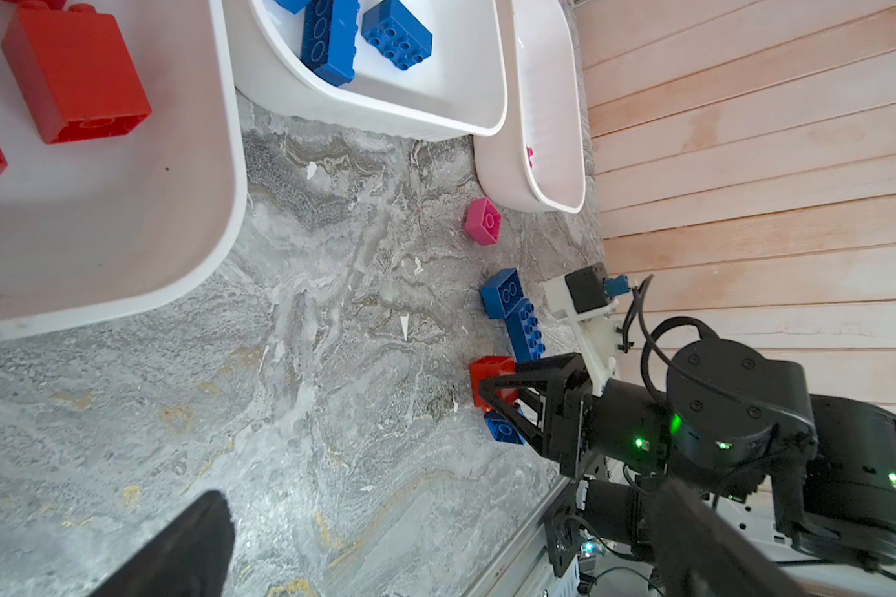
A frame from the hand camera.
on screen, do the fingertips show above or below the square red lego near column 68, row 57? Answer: below
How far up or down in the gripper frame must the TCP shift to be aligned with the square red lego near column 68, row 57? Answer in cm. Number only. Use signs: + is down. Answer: -7.9
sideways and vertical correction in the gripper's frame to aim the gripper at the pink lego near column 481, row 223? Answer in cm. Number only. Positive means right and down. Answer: 4.4, 6.7
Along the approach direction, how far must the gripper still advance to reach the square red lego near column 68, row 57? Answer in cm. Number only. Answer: 12.1
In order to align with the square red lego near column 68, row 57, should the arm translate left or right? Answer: left
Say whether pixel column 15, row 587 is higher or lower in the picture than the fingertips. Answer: lower
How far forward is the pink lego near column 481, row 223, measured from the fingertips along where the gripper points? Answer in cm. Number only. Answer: 32.2
